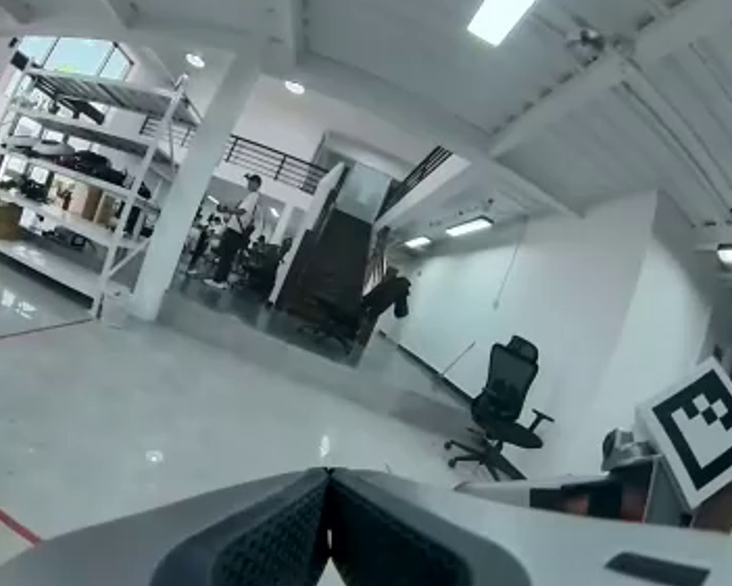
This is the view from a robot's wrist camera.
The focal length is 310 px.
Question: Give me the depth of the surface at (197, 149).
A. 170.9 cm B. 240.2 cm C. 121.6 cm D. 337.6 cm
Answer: B

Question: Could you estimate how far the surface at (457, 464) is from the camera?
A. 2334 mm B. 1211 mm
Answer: A

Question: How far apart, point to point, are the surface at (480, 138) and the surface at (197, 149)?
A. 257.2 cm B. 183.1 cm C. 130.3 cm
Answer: A

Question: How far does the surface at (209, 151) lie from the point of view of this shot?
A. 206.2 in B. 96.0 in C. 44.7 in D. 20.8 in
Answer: B

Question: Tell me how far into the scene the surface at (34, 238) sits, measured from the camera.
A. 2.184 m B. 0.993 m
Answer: A

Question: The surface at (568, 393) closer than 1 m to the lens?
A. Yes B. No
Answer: B

